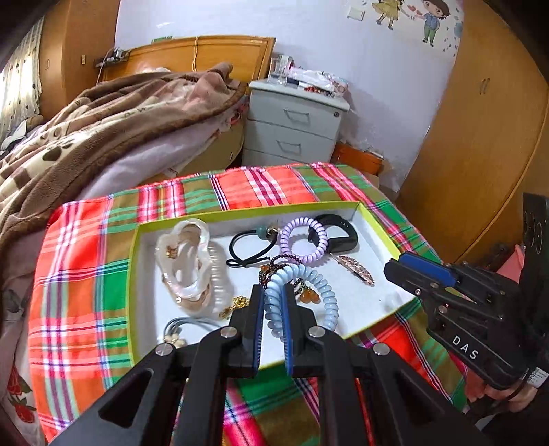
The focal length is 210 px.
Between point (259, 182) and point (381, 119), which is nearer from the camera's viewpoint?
point (259, 182)

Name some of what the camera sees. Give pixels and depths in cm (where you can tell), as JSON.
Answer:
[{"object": "grey nightstand", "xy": [295, 124], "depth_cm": 76.1}, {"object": "black band", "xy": [338, 232]}, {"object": "yellow-rimmed white tray", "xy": [377, 302], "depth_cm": 20.5}, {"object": "wooden wardrobe", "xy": [480, 137]}, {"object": "pale blue spiral hair tie", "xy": [309, 288]}, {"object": "purple spiral tie", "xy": [304, 240]}]

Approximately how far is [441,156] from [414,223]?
1.446ft

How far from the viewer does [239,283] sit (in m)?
0.196

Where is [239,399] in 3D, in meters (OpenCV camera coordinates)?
(-0.025, 0.127, 0.127)

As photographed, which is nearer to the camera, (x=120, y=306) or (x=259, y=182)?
(x=120, y=306)

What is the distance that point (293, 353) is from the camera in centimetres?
6.8

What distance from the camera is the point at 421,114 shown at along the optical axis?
2.936 feet

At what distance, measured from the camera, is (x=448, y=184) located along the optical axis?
0.756 m

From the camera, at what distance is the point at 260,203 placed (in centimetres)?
26.7

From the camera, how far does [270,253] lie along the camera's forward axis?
22.7 centimetres

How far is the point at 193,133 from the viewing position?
520 millimetres

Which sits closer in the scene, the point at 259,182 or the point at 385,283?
the point at 385,283

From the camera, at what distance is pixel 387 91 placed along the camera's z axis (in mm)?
890

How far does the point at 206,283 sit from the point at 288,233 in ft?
0.363

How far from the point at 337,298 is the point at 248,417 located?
0.142 meters

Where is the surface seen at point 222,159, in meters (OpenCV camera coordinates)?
(-0.189, -0.298, 0.768)

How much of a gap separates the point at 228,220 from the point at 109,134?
1.386 feet
